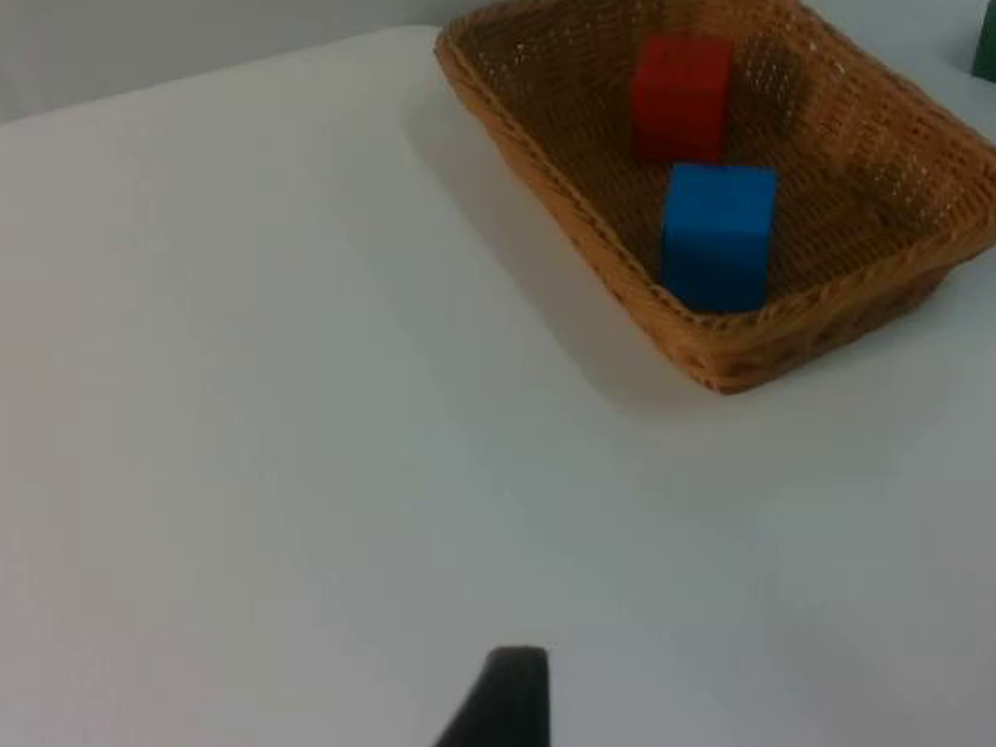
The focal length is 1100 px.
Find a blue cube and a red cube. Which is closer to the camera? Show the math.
Blue cube: at (719, 235), depth ≈ 49.8 cm
Red cube: at (681, 94), depth ≈ 57.2 cm
Depths: 49.8 < 57.2
Closer: blue cube
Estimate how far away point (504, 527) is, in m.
0.470
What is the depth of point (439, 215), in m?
0.604
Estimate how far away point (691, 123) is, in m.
0.584
